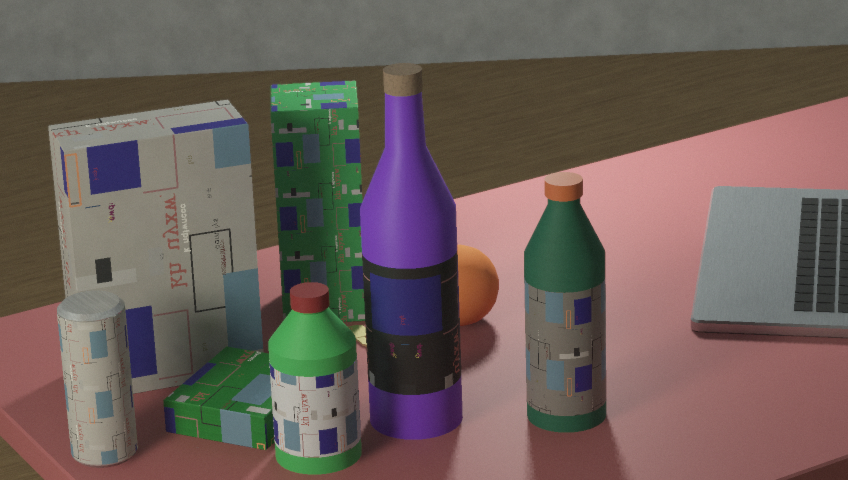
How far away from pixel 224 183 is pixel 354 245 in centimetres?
17.6

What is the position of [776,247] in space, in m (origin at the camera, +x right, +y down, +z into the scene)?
(0.327, 0.007, 2.256)

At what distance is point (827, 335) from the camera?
6.884ft

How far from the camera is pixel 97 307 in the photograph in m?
1.886

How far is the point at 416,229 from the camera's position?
188.2 centimetres

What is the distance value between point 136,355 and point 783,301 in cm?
57.0

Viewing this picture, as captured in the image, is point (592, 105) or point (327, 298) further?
point (592, 105)

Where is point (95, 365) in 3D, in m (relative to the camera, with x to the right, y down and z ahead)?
(-0.255, 0.097, 1.888)

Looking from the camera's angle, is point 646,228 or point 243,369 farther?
point 646,228

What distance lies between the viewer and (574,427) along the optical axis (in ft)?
6.409

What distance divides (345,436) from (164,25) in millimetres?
3418

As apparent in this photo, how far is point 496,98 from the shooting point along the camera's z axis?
16.597 ft

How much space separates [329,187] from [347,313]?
0.122 meters

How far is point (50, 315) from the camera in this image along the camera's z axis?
2.200 m

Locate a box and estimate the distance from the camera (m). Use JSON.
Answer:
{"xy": [225, 401], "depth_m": 1.960}

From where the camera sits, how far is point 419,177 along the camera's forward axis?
1.883 m

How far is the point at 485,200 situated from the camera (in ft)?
7.940

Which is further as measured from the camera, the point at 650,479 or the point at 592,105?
the point at 592,105
